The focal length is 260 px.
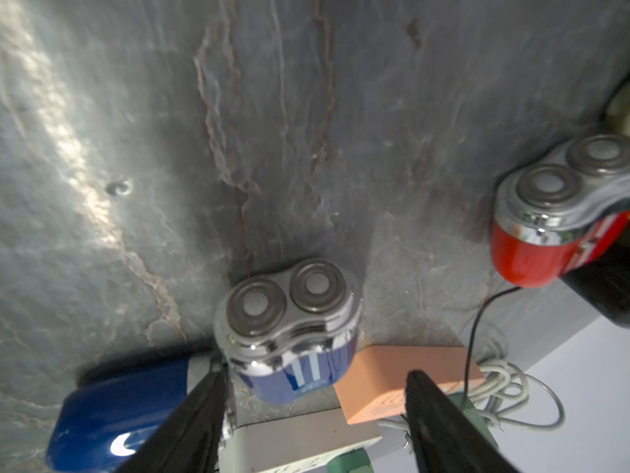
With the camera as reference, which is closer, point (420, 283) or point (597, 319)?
point (420, 283)

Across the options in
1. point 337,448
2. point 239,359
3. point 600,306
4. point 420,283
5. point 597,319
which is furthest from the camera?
point 597,319

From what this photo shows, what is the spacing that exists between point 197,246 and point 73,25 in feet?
0.20

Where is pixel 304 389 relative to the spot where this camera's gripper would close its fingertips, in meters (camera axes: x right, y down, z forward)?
(-0.003, 0.011, 0.016)

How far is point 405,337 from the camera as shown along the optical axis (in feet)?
0.69

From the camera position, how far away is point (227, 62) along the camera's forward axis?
6.2cm

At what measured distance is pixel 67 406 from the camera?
10.4 centimetres

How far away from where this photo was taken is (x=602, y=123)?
0.12 m

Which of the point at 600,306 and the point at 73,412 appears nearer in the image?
the point at 73,412

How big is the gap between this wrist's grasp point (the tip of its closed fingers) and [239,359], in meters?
0.03

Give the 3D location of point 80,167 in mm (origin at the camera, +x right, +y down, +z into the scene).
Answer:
(-59, -16, 65)

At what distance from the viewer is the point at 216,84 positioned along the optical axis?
0.06 metres

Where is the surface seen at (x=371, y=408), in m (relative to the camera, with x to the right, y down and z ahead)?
(0.039, 0.112, 0.187)

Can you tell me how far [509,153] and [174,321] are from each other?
159mm

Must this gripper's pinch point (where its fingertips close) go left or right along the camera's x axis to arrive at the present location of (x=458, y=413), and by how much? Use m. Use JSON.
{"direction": "right", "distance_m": 0.041}

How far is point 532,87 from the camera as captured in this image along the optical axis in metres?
0.10

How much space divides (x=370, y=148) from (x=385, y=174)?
0.01 meters

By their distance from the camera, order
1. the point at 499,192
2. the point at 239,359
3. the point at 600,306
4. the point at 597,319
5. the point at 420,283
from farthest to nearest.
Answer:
the point at 597,319, the point at 600,306, the point at 420,283, the point at 499,192, the point at 239,359

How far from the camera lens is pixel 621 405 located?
1.473 ft

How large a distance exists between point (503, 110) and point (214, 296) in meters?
0.13

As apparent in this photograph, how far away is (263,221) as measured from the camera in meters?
0.10

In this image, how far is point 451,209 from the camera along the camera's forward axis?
0.13 m

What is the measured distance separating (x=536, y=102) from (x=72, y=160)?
153 millimetres

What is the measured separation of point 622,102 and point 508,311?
19.7 centimetres

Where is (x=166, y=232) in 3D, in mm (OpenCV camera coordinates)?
(-48, -1, 85)

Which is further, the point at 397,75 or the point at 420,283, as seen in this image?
the point at 420,283

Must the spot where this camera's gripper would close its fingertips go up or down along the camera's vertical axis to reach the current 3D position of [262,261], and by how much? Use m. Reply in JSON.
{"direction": "up", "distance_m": 0.040}
